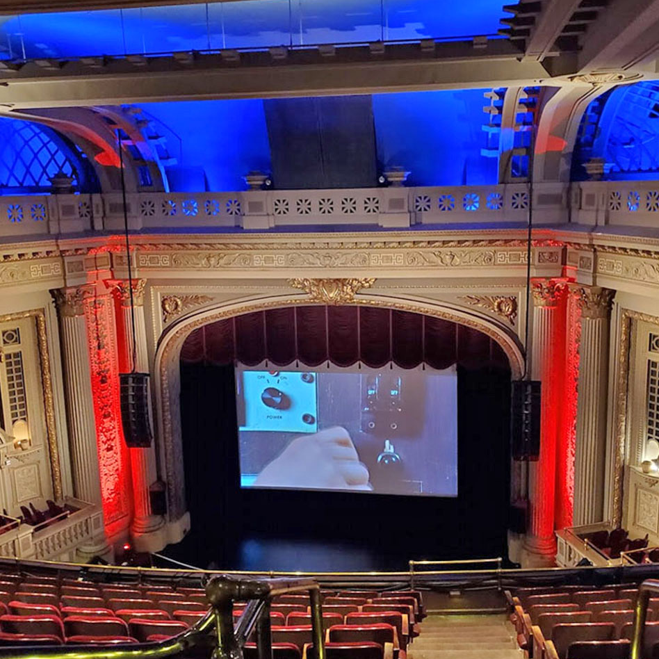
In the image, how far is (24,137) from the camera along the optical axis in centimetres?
1129

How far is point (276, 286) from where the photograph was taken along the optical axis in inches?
450

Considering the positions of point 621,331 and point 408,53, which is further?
point 621,331

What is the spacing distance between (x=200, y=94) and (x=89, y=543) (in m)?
7.68

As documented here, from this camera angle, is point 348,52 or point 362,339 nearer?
point 348,52

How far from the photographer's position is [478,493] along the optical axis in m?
12.8

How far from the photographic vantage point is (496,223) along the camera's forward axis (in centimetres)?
1042

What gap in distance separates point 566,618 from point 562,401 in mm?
5695

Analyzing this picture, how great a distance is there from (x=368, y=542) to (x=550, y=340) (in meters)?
4.83

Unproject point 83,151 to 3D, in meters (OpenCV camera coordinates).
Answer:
(-3.97, -2.87, 11.47)

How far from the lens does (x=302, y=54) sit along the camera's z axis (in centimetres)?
634

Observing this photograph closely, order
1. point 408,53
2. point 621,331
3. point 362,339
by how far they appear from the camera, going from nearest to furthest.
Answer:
1. point 408,53
2. point 621,331
3. point 362,339

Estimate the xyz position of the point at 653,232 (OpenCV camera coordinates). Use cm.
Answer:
(383, -115, 837)

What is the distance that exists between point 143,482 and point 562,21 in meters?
10.1

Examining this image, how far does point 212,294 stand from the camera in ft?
38.6

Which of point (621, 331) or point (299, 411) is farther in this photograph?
point (299, 411)

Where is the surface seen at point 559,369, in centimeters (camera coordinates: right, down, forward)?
(355, 62, 1092)

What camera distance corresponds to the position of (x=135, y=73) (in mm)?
6300

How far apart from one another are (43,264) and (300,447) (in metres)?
5.45

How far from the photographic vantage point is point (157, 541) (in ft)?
40.7

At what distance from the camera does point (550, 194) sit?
1031cm

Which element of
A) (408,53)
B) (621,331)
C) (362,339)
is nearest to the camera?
(408,53)

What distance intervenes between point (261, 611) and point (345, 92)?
5624 mm
